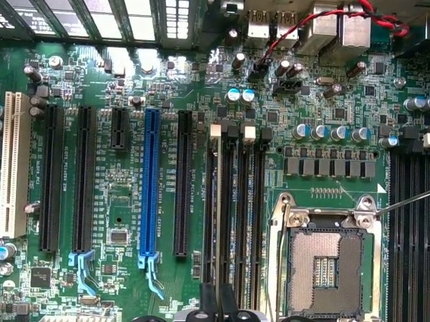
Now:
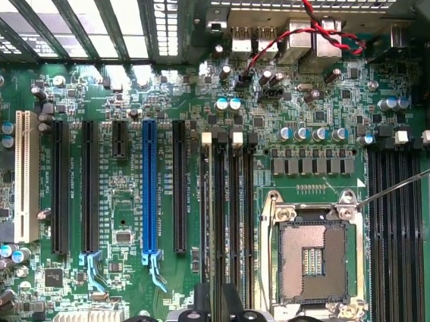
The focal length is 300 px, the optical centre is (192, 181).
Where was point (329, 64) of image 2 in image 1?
[353, 56]
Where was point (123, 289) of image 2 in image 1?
[116, 294]
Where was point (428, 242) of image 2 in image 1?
out of view
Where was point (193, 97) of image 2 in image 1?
[202, 86]
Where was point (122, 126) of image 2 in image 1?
[123, 114]
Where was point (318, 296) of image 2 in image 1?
[329, 311]
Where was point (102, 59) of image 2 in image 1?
[104, 40]
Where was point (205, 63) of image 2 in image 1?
[216, 49]
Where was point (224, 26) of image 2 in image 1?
[240, 7]
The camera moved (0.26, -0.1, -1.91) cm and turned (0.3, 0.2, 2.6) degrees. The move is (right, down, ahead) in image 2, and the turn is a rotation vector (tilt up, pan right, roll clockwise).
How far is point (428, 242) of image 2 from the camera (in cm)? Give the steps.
In image 1: out of view, so can't triangulate
Depth ≈ 22.0 cm
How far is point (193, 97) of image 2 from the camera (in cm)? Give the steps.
In image 1: (202, 86)
Lens distortion: small
With the camera's turn undone = (202, 86) rotated by (-0.3, -0.2, -2.6) degrees = (197, 87)
Shift in y = 87 − 97 = -10 px
Pixels from centre = 87 − 181 = -94 px
Depth = (focal length × move down − pixels from centre × move ahead) ÷ shift = (300 × (-0.1) − (-94) × (-1.91)) ÷ (-10) = (-30 − 179.54) ÷ (-10) = -209.54 ÷ (-10) = 21.0 cm
